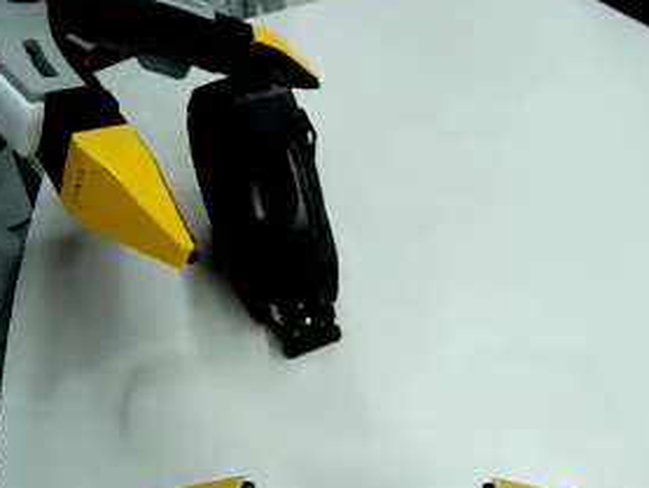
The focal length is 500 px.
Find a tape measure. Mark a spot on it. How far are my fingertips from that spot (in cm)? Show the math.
Where the fingertips would meet: at (381, 464), depth ~ 12.5 cm
Tape measure: at (271, 194), depth ~ 18.4 cm
Ahead = object depth - fingertip depth = 18.4 - 12.5 = 5.9 cm
Right of the fingertips ~ -4.0 cm
Down from the fingertips ~ -7.8 cm
Total distance = sqrt(ahead**2 + right**2 + down**2) = sqrt(5.9**2 + (-4.0)**2 + (-7.8)**2) = 10.6 cm
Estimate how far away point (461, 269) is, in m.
0.22
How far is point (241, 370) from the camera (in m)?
0.19
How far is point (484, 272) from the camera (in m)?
0.22
